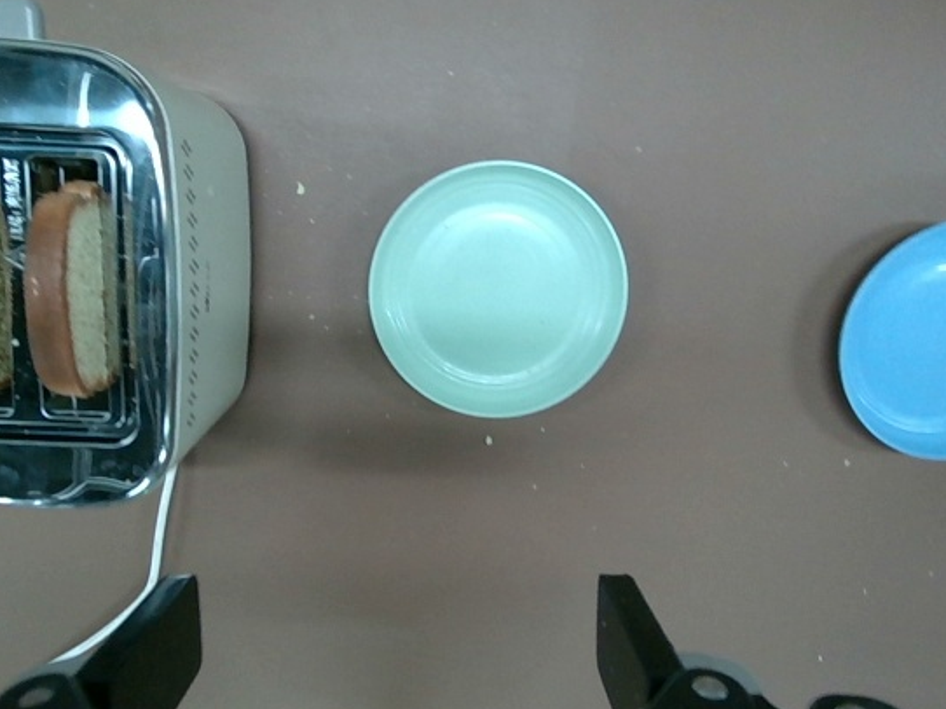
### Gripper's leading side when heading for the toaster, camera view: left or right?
left

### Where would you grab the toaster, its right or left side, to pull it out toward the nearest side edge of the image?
left

